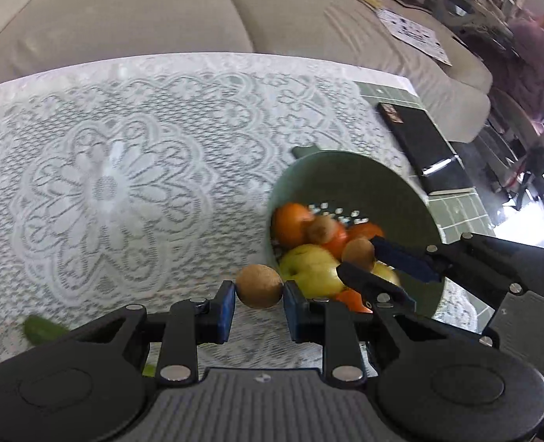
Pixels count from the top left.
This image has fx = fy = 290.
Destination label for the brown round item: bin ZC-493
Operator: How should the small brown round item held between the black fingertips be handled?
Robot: Grip it gently so that it is neither squashed nor dropped.
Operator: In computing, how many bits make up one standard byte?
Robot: Eight bits
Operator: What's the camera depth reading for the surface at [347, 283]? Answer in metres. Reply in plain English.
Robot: The camera sees the surface at [347, 283] at a depth of 0.178 meters.
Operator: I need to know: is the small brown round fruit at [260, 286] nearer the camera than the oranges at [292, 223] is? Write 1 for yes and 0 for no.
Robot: 1
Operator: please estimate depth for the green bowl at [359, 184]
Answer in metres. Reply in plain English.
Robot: The depth of the green bowl at [359, 184] is 0.325 meters.
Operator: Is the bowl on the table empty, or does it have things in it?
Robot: The bowl has several things in it.
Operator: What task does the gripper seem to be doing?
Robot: Moving produce to or from a bowl
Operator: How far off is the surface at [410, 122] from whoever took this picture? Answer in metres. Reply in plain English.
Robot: The z-distance from the camera to the surface at [410, 122] is 0.499 meters.
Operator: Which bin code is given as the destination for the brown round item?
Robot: ZC-493
